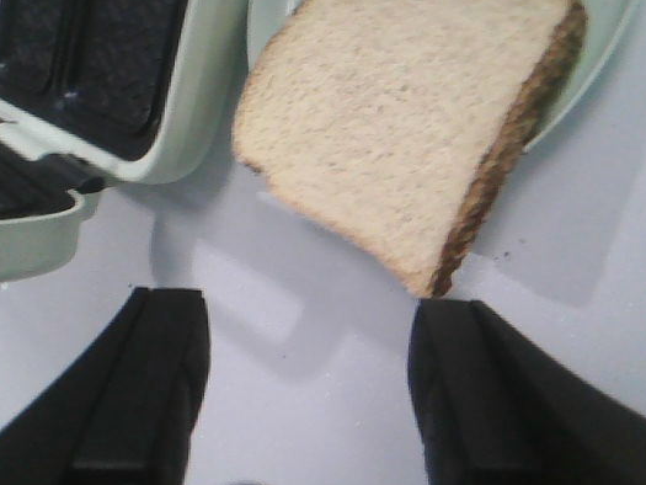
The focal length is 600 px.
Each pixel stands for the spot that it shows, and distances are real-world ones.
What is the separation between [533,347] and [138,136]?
249 millimetres

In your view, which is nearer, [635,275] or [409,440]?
[635,275]

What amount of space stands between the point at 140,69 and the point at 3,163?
0.09 meters

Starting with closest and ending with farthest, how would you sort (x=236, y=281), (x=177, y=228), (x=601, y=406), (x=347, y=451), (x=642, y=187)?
(x=601, y=406), (x=642, y=187), (x=347, y=451), (x=236, y=281), (x=177, y=228)

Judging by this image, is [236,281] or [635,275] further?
[236,281]

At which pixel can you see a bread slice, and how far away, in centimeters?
[404,124], 23.3 centimeters

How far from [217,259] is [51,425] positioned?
10.54 inches

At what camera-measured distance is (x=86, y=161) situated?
326 mm

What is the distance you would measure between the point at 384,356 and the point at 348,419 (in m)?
0.04

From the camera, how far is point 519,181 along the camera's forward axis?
0.23 metres

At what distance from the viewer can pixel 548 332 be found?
221 mm

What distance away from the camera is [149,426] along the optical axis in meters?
0.08

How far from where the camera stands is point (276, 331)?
1.019 ft

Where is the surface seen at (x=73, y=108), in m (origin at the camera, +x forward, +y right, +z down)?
(0.345, -0.145, -0.078)

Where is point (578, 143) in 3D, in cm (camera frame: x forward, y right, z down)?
(21.5, 9.0, -3.5)

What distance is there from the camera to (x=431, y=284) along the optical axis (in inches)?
8.19

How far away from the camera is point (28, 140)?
35.2cm

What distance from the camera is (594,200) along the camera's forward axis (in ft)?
0.69
